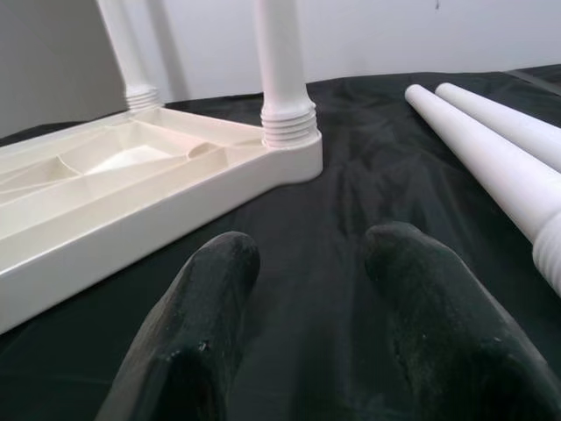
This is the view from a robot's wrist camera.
**I wonder if the point at (x=351, y=375) is further away from the camera than the point at (x=112, y=271).**
nope

**Please determine whether the point at (x=253, y=251) is closer to the camera than the point at (x=327, y=366).**
yep

**Need depth of the point at (x=433, y=408) from the camera. Measure in millimetres.**
64

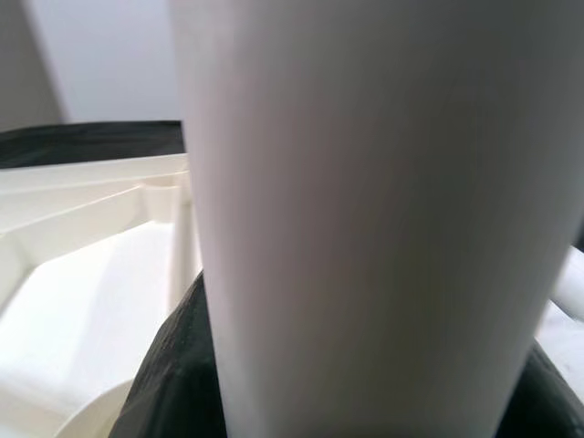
**Need depth of the point at (x=394, y=285) from the camera. Measure in millimetres.**
50

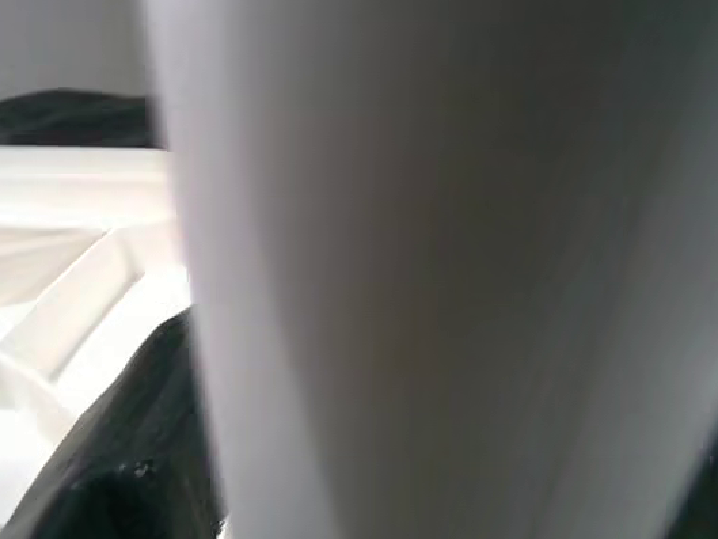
**Need depth of the point at (x=281, y=75) from the camera. Measure in millimetres.**
45

